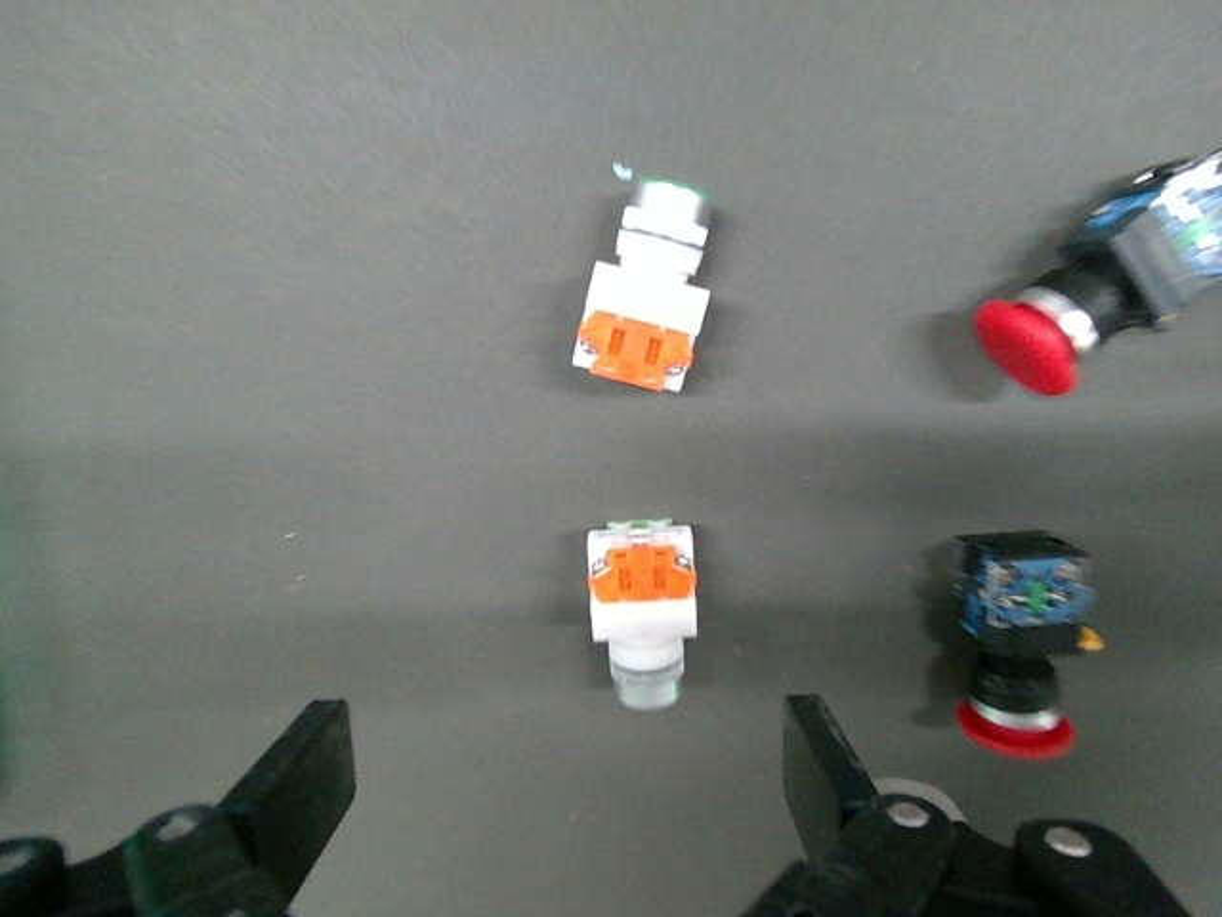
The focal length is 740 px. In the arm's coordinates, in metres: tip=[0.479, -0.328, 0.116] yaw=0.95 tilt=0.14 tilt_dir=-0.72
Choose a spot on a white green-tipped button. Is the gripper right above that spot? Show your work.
White green-tipped button: pixel (646, 612)
Spot straight below the gripper: (590, 587)
Gap right in the picture ≈ 0.019 m
Gap up in the picture ≈ -0.009 m
Picture right, in the arm's axes = (cos(yaw), sin(yaw)) = (cos(0.95), sin(0.95)) = (0.582, 0.813)
Picture up, in the arm's axes = (-sin(yaw), cos(yaw)) = (-0.813, 0.582)
Move = gap right × picture right + gap up × picture up = 0.019 × (0.582, 0.813) + (-0.009) × (-0.813, 0.582) = (0.018, 0.010) m
Target = tip + move = (0.479, -0.328) + (0.018, 0.010) = (0.497, -0.318) m
Distance to move = √(0.018² + 0.010²) = 0.021 m
Lined up (within 0.02 m)? 0.021 ≥ 0.02, so no
